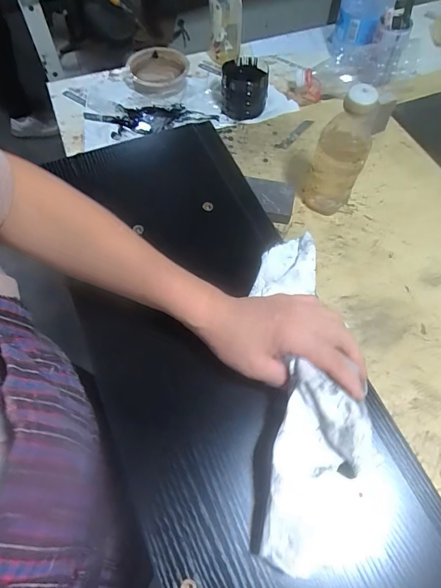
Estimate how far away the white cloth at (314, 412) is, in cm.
35.4
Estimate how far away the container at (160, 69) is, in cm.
84.2
